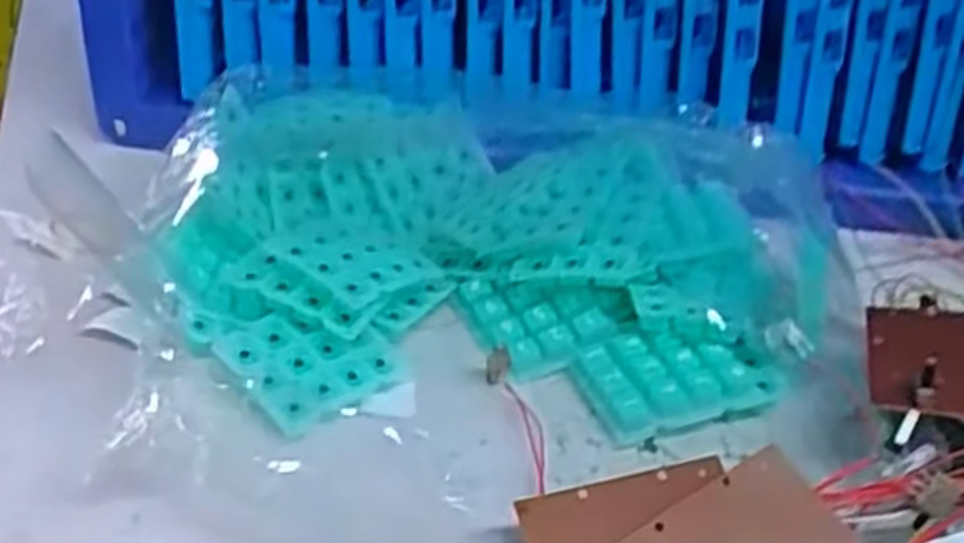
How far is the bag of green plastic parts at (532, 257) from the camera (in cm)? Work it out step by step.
Endpoints: (141, 234), (827, 284)
True size ≈ 27.1 cm
Size in the image = √((827 - 141)² + (284 - 234)²) = 688 px
Focal length ≈ 1120 px
Distance = focal length × true size / size in the image = 1120 × 27.1 / 688 = 44.1 cm
